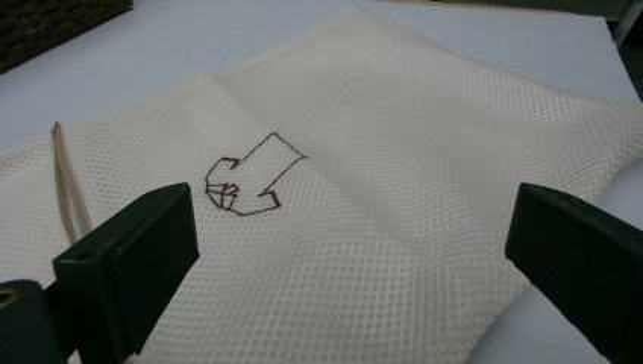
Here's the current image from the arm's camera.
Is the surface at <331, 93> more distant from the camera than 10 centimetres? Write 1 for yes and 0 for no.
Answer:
1
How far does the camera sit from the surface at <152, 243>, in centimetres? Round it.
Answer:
7
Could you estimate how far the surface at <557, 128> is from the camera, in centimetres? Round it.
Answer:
22
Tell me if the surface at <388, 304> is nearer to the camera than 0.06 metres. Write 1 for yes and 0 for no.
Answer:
0
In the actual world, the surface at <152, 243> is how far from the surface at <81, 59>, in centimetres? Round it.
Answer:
38
